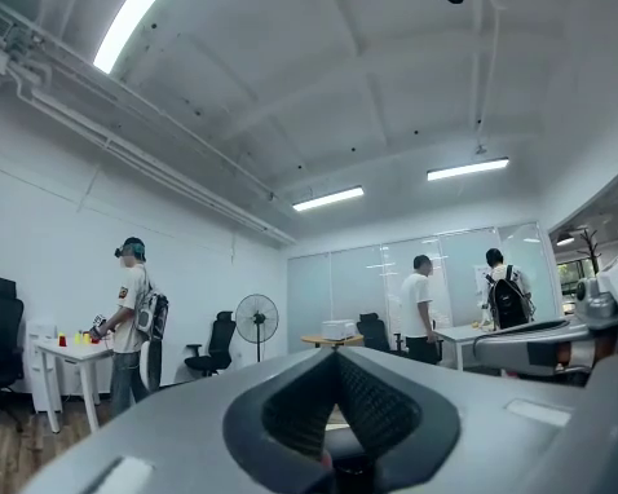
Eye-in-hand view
Tell me the distance between the spot at pixel (455,100) and the spot at pixel (451,118). [centimetres] Return JSON.
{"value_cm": 34}

At what distance from the camera does the spot at pixel (464,263) appear, in centimetres? Return JSON.
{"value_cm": 281}

Estimate depth: the spot at pixel (451,118). [centimetres] Return JSON.
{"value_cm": 226}

